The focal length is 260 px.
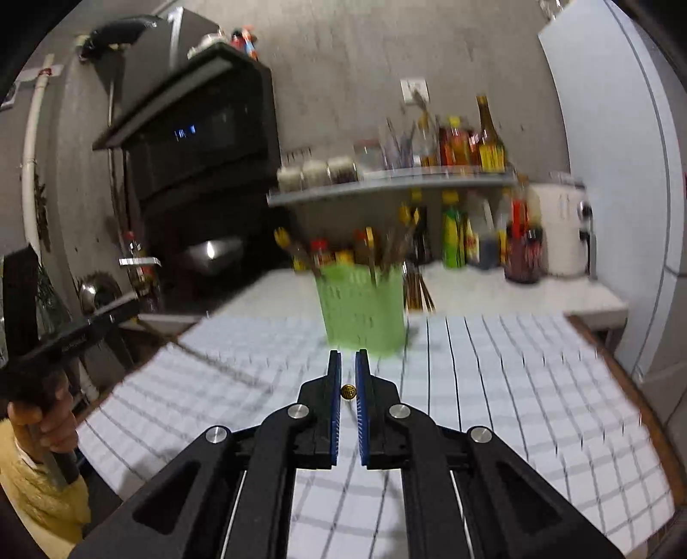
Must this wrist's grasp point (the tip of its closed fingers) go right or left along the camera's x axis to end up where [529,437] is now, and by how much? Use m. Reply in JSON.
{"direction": "right", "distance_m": 0.210}

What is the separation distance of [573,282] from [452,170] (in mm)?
495

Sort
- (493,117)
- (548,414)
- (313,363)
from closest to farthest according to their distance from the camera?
(548,414) < (313,363) < (493,117)

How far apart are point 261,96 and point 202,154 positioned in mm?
345

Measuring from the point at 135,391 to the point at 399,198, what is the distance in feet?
2.98

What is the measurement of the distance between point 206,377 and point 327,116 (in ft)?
2.88

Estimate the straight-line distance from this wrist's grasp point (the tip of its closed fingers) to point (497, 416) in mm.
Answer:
256

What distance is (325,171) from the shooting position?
2.576ft

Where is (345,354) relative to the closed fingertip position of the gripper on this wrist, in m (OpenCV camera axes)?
(-0.003, 0.068, 0.324)

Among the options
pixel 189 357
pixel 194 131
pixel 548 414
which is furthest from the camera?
pixel 194 131

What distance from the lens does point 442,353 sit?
41.2 centimetres

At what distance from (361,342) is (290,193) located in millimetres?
600

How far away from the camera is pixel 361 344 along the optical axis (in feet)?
1.46

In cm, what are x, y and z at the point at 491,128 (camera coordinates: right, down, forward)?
(43.3, -49.2, 58.8)

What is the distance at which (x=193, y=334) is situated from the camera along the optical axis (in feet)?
1.92

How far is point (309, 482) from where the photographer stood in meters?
0.23

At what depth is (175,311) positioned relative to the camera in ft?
2.46

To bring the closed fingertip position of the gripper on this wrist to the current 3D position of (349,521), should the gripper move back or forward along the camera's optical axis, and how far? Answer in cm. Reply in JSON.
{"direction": "forward", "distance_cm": 5.0}

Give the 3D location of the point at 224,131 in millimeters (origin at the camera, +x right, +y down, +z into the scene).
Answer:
(-472, -627, 805)

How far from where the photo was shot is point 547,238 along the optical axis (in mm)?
585

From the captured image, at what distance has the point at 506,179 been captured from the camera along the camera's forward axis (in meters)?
0.61

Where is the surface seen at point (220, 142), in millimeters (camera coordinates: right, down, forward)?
(-496, -595, 828)

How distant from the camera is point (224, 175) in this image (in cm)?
90.5

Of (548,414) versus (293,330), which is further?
(293,330)

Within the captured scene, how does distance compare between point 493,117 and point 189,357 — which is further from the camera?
point 493,117

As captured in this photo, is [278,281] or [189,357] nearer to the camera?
[189,357]

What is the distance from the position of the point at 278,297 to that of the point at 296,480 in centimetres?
60.2
